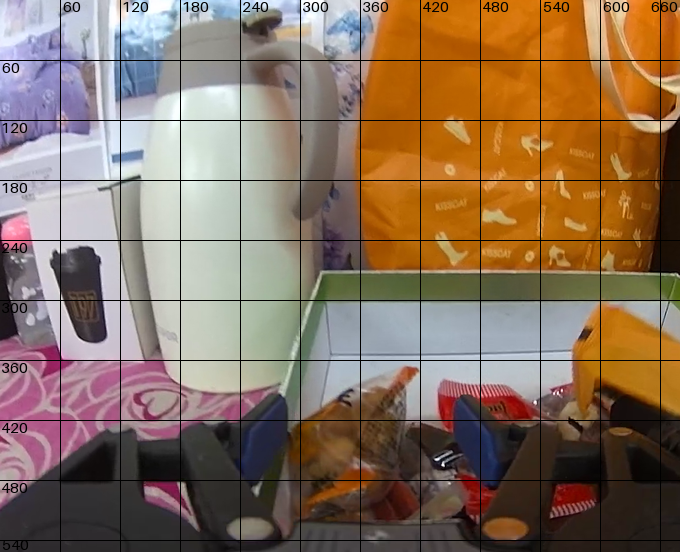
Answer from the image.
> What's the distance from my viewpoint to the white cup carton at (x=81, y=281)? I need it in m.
Roughly 0.311m from the viewpoint.
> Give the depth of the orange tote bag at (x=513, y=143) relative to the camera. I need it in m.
Somewhere near 0.288m.
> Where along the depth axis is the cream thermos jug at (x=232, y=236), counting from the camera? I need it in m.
Roughly 0.271m.
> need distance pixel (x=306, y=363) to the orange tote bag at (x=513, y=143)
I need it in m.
Roughly 0.210m.
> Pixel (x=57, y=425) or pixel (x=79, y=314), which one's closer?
The closer one is pixel (x=57, y=425).
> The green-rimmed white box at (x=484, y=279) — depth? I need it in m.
Estimated at 0.285m.
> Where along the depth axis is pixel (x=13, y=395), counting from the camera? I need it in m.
I'd say 0.268m.
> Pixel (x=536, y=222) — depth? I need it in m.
0.301m from the camera.
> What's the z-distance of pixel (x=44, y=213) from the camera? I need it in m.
0.293m or so.
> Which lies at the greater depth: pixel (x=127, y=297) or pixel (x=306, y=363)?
That would be pixel (x=127, y=297).
